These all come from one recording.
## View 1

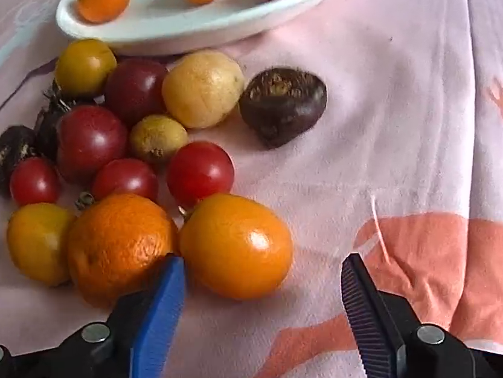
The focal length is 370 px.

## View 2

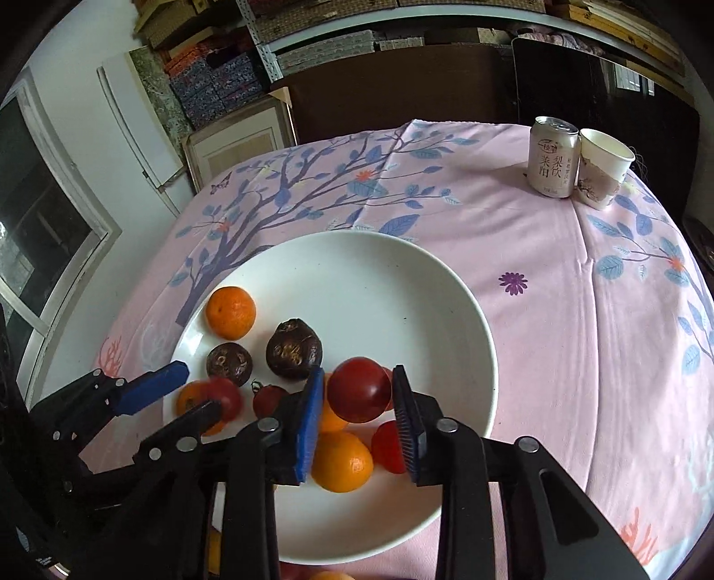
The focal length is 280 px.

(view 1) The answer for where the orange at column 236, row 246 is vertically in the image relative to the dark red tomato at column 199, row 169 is down.
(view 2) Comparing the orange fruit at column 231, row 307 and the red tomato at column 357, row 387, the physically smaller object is the red tomato.
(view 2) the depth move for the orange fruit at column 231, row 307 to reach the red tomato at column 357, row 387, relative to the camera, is closer
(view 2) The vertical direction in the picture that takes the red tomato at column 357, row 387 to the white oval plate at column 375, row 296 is up.
